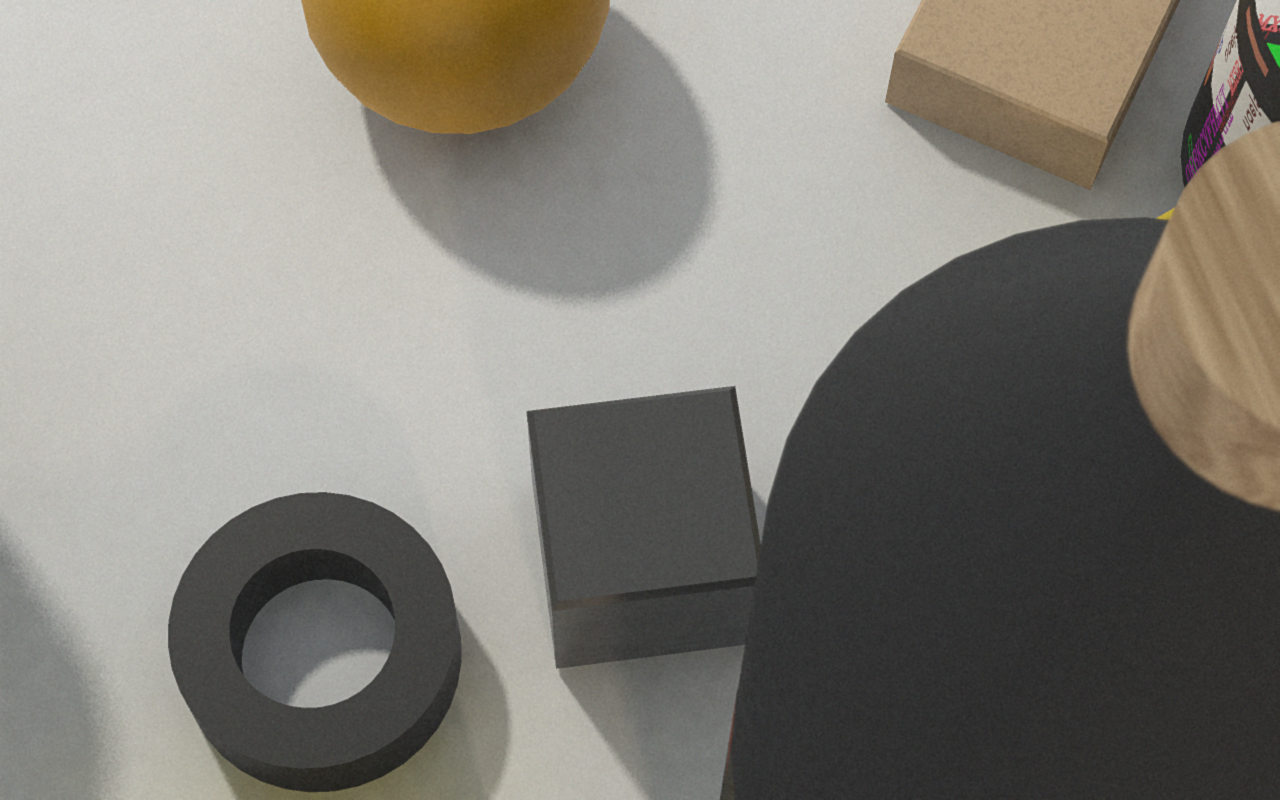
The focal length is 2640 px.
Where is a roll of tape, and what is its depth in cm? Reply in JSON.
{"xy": [281, 562], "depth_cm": 51.8}
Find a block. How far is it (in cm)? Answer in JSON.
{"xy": [644, 525], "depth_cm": 49.5}
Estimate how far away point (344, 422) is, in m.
0.546
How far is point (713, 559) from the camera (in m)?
0.493
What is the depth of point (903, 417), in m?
0.272
